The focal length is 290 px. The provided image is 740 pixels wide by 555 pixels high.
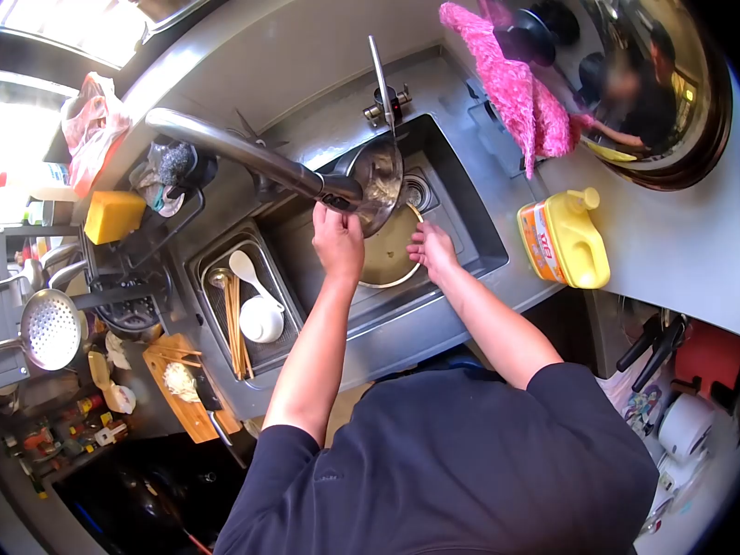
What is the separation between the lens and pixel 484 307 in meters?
0.43

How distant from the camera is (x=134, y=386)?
73.0cm

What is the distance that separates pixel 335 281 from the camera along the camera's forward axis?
1.474 feet

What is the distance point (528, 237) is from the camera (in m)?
0.47

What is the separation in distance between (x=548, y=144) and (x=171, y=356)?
0.94 metres

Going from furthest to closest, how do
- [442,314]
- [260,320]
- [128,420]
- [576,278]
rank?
[128,420] > [260,320] > [442,314] > [576,278]

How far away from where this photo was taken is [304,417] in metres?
0.34

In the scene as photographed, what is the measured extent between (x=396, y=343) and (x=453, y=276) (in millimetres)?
195

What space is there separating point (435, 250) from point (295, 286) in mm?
402

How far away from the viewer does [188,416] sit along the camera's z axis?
2.173 feet

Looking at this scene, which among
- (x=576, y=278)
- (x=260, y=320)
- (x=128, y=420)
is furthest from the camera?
(x=128, y=420)

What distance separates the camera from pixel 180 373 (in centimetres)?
63.4

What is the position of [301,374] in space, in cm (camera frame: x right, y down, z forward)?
(-9.4, 13.5, 37.1)

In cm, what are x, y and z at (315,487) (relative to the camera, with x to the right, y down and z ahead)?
(-4.7, 19.9, 21.2)

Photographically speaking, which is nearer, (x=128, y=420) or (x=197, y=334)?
(x=197, y=334)

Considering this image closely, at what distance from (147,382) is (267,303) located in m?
0.65

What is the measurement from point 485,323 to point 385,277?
0.62 meters

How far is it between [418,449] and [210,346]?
2.031 feet

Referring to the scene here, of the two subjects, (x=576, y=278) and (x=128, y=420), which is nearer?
(x=576, y=278)

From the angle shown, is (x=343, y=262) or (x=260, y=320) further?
(x=260, y=320)

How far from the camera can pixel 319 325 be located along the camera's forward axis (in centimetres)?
41.3

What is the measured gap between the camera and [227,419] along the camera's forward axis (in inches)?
24.86

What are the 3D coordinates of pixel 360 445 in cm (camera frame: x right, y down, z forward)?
(-0.7, 18.2, 27.0)
